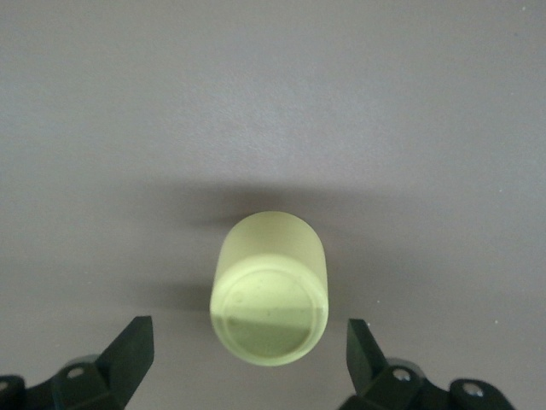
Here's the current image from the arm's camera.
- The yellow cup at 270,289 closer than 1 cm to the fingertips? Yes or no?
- No.
